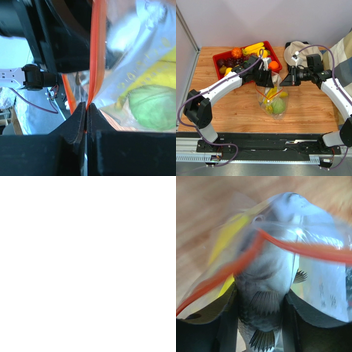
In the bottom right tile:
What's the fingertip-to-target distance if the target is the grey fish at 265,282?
Around 4.1 centimetres, I'd say.
